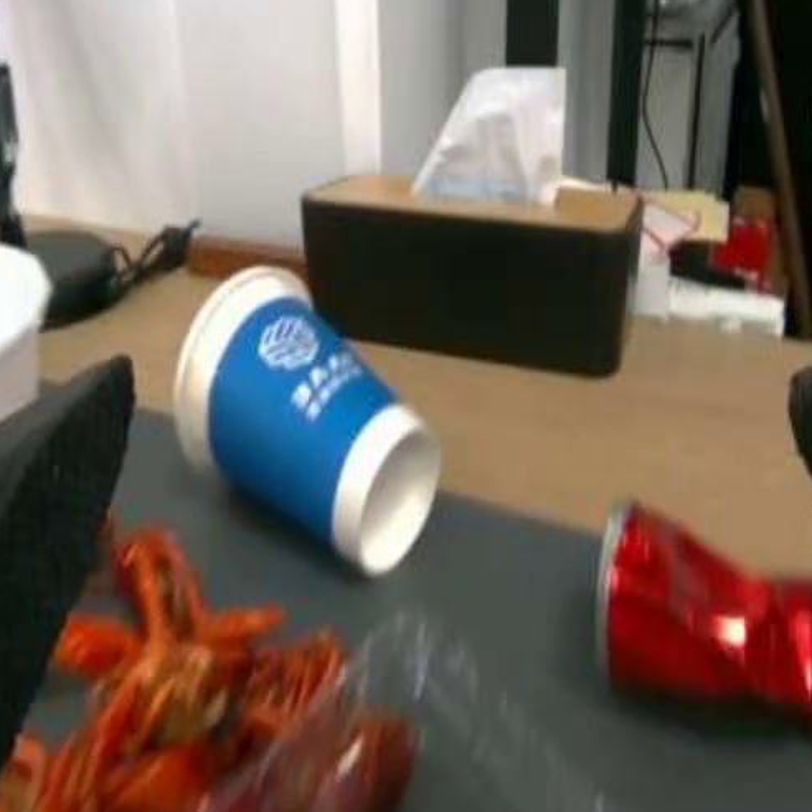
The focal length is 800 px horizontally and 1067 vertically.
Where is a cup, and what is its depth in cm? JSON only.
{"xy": [307, 413], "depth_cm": 36.0}
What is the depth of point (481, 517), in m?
0.405
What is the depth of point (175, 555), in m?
0.343
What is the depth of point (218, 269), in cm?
70.6
